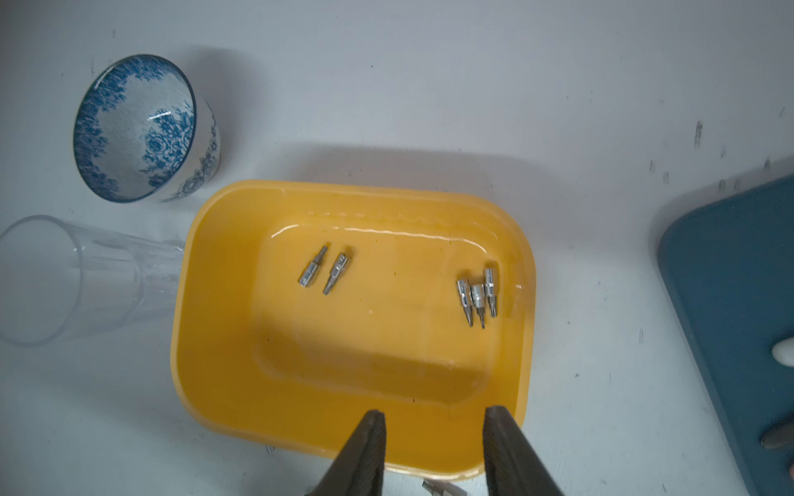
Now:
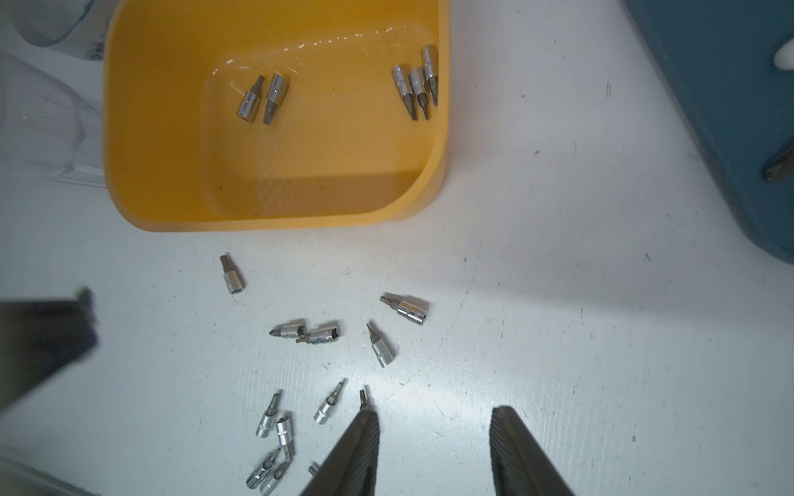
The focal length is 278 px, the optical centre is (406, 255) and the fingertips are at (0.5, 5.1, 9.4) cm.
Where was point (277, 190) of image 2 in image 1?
[329, 358]
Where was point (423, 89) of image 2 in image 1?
[482, 303]
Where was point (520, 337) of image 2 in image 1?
out of view
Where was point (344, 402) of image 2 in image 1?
out of view
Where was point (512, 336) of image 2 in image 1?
out of view
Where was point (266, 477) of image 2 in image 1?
out of view
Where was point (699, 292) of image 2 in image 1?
out of view
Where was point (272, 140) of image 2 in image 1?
[328, 309]
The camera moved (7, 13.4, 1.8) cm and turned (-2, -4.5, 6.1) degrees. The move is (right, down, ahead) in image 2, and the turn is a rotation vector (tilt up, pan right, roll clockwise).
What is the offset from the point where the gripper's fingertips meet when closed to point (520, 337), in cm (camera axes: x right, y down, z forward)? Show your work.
In image 1: out of view, so can't triangulate
Depth by eye ≈ 19.3 cm
Right of the camera ≈ 7.9 cm
Down from the camera ≈ 5.3 cm
From the fingertips = (right, down, depth) - fingertips = (7.9, 5.3, 19.3) - (0.5, 5.1, 9.4) = (7.4, 0.2, 9.9) cm
Is that point where the fingertips would close? no
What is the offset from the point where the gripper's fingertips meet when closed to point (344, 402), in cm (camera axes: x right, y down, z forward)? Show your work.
In image 1: out of view, so can't triangulate
Depth by eye ≈ 21.9 cm
Right of the camera ≈ -5.0 cm
Down from the camera ≈ 10.8 cm
From the fingertips = (right, down, depth) - fingertips = (-5.0, 10.8, 21.9) - (0.5, 5.1, 9.4) = (-5.5, 5.7, 12.5) cm
Is that point where the fingertips would close? no
